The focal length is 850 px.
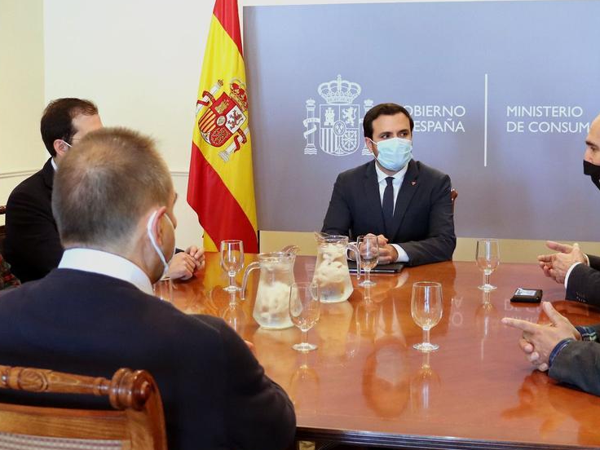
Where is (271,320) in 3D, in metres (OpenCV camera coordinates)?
(-0.07, 0.25, 2.26)

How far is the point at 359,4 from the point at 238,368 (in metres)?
3.87

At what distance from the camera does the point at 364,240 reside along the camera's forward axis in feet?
9.68

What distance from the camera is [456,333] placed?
87.2 inches

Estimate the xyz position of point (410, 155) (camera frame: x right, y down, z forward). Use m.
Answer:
(0.49, -0.31, 3.77)

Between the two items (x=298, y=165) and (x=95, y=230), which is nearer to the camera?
(x=95, y=230)

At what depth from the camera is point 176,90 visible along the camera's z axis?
17.9 feet

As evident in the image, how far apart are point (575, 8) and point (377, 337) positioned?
3154 millimetres

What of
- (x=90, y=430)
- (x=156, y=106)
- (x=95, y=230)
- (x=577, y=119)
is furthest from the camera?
(x=156, y=106)

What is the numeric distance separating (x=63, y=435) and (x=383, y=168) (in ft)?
8.82

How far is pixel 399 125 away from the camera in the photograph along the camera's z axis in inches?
148

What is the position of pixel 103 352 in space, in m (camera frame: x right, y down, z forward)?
(-0.30, 0.20, 1.34)

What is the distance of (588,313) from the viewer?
2451 mm

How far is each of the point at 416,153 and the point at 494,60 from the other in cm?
68

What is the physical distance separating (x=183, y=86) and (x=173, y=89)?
0.07 meters

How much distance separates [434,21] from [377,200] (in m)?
1.58

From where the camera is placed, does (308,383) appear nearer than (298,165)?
Yes

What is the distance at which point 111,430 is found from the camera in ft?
4.04

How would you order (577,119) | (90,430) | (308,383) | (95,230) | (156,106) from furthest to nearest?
(156,106)
(577,119)
(308,383)
(95,230)
(90,430)

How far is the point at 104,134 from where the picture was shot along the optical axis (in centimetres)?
152

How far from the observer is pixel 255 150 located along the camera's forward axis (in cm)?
518

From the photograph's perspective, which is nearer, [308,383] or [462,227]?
[308,383]

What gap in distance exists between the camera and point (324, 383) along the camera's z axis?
1.80 meters
